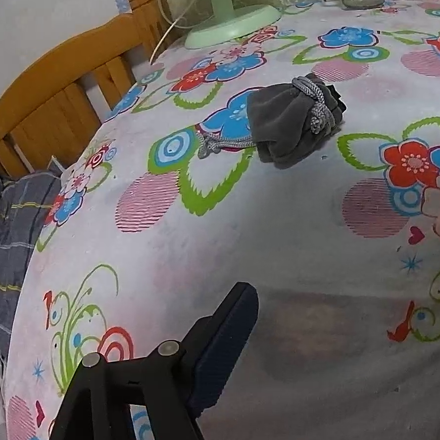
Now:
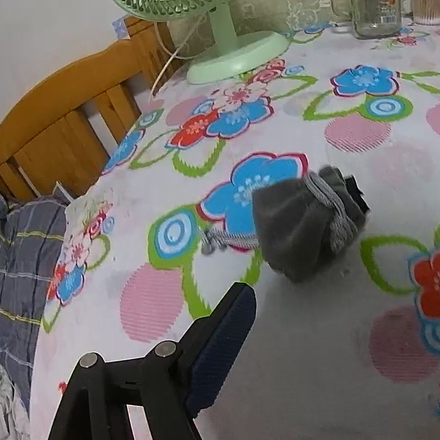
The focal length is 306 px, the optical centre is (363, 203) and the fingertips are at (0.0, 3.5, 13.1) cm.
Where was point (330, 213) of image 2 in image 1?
[312, 101]
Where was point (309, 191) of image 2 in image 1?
[295, 88]
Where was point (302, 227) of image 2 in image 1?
[288, 111]
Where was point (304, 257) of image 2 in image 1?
[288, 134]
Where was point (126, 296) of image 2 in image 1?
[123, 203]
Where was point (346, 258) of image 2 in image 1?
[324, 147]
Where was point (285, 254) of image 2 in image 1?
[272, 131]
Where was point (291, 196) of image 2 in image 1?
[280, 92]
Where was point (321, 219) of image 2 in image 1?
[304, 105]
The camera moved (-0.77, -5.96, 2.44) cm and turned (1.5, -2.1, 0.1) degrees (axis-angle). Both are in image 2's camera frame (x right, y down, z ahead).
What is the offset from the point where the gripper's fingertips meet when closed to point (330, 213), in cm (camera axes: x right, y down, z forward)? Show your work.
Same point in image 1: (312, 101)
Lens distortion: small
Corrected for the turn = (312, 101) rotated by (-1.5, 2.1, -0.1) degrees = (324, 110)
Parallax in y = 110 - 213 = -103 px
Pixels from centre = 110 - 203 = -93 px
Depth = (focal length × move down - pixels from centre × move ahead) / parallax = (306 × (-5.96) - (-93) × 2.44) / (-103) = (-1823.76 - (-226.92)) / (-103) = -1596.84 / (-103) = 15.5 cm
Right of the camera = (x - centre x) × depth / focal length = (330 - 363) × 15.5 / 306 = -1.7 cm
Down from the camera = (y - centre y) × depth / focal length = (213 - 203) × 15.5 / 306 = 0.5 cm
Offset = (right, down, depth) - fingertips = (-1.7, 0.5, 15.5) - (0.0, 3.5, 13.1) = (-1.7, -3.0, 2.4) cm
Is that point where the fingertips would close? no
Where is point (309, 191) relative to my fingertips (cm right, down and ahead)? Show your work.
Same point in image 1: (295, 88)
Lens distortion: too large to triangulate
Estimated depth ≈ 15.1 cm
Right of the camera = (x - centre x) × depth / focal length = (309 - 363) × 15.1 / 306 = -2.7 cm
Down from the camera = (y - centre y) × depth / focal length = (191 - 203) × 15.1 / 306 = -0.6 cm
Offset = (right, down, depth) - fingertips = (-2.7, -0.6, 15.1) - (0.0, 3.5, 13.1) = (-2.7, -4.1, 2.0) cm
Is that point where the fingertips would close? no
